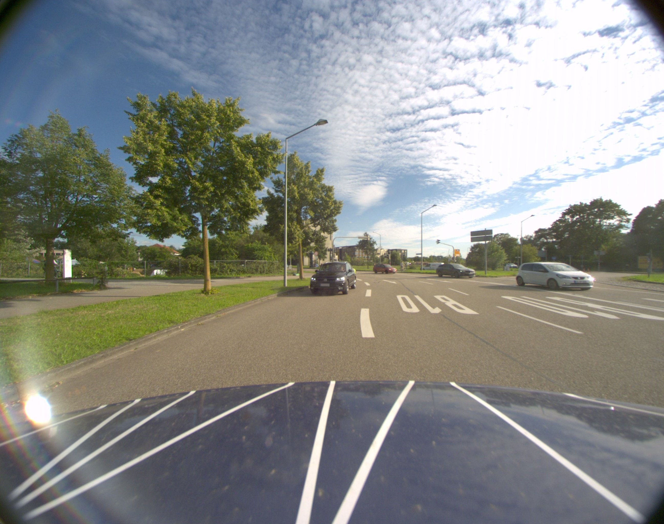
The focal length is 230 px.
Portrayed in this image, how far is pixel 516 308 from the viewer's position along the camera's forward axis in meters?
8.16

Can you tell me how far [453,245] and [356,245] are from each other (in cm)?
2893

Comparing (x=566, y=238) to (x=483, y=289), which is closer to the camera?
(x=483, y=289)

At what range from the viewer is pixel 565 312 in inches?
290

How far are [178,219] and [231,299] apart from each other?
3.74m

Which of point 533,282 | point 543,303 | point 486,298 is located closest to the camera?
point 543,303

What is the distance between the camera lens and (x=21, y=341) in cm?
491

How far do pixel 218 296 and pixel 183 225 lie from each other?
134 inches

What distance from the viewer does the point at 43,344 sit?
4.76 meters

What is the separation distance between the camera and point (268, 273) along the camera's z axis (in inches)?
1225

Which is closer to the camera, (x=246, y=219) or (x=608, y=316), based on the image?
(x=608, y=316)

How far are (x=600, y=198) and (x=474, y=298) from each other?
89796 millimetres

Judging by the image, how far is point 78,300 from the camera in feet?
31.3

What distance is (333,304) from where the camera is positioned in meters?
9.36

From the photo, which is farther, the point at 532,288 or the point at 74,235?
the point at 532,288

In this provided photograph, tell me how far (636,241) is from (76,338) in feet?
279

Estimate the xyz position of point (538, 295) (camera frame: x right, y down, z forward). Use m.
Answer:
(9.71, 1.45, 11.04)

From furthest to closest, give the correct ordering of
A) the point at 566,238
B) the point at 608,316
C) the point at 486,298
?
the point at 566,238
the point at 486,298
the point at 608,316

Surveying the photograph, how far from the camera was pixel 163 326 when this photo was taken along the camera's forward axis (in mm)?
5912

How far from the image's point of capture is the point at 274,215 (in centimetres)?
1799

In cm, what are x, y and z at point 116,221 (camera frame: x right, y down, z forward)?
(-1209, -241, 1301)

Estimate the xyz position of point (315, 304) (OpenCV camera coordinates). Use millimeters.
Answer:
(-732, 1621, 9397)

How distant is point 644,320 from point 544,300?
3.51m
